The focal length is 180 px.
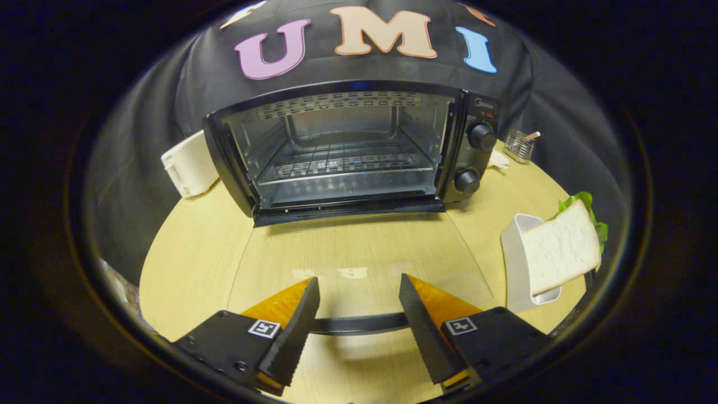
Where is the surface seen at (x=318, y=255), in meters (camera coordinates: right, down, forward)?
(-0.054, 0.062, 0.208)

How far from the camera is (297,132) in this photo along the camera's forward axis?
0.344 meters

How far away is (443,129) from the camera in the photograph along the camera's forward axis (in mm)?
176

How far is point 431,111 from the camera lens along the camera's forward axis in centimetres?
19.4

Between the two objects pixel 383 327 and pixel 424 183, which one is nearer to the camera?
pixel 383 327

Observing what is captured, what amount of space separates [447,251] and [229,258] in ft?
0.960

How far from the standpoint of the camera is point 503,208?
0.824ft

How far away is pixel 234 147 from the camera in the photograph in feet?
0.529

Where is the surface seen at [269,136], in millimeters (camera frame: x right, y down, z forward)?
(-151, -135, 247)

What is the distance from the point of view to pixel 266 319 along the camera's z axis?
0.073 metres

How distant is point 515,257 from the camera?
15.0 cm

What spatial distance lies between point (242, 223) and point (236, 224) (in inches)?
0.47

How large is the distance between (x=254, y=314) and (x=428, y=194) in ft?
0.768

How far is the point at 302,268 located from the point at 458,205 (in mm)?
247

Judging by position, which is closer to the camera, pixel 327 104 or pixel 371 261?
pixel 327 104

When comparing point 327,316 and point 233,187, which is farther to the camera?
point 233,187

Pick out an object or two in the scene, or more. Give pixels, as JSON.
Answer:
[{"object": "white holder", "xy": [515, 264]}, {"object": "toaster oven", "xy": [348, 148]}, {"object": "white plastic box", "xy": [187, 166]}, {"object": "small wire basket", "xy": [519, 146]}, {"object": "sandwich", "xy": [564, 247]}]

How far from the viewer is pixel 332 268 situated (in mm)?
193
